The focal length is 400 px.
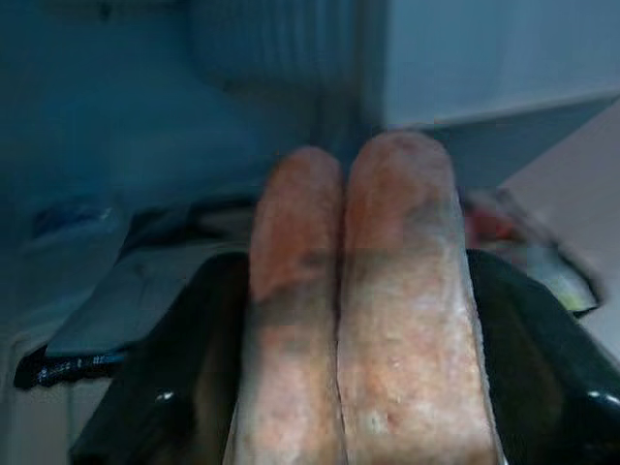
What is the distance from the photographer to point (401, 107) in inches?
4.99

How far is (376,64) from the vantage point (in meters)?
0.121

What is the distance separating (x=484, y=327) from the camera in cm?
7.1

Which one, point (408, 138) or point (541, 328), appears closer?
point (541, 328)

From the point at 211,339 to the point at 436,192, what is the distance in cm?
4.7

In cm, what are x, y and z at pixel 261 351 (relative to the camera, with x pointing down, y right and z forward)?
(2.1, -0.9, 6.8)

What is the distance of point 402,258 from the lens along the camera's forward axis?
6.6 centimetres

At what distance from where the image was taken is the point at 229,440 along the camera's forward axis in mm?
66

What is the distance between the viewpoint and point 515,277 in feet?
0.243

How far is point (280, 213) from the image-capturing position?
0.256 feet

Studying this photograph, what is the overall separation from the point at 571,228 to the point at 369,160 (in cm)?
24.1

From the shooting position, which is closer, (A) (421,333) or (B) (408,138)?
(A) (421,333)

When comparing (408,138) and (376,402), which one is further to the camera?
(408,138)

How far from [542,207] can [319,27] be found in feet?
0.704

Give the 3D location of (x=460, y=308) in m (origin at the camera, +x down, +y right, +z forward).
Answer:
(0.012, 0.024, 0.064)

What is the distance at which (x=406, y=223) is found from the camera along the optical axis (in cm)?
6.9

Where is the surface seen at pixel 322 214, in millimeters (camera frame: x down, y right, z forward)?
(-3, 2, 76)

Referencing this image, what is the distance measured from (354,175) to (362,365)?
0.039 meters

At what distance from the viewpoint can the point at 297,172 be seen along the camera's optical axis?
0.083 metres

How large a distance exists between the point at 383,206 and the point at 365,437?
0.038m
